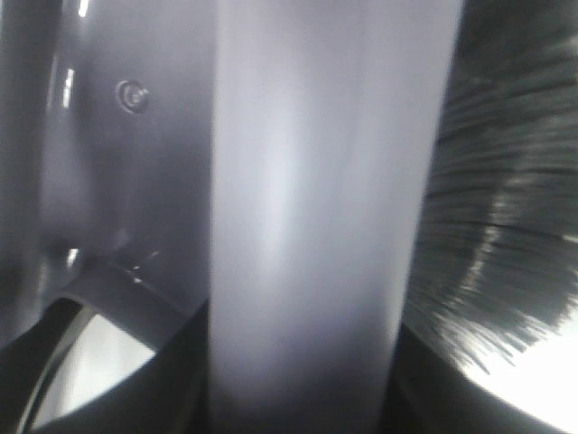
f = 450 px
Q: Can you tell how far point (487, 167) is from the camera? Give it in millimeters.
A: ~121 millimeters
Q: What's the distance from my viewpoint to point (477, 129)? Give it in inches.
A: ~4.7 inches
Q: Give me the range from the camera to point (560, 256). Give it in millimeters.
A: ~116 millimeters
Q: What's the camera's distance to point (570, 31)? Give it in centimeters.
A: ~10.3 centimeters
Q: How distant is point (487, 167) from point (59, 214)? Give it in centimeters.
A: ~15.7 centimeters
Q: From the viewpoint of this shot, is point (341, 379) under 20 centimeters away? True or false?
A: true
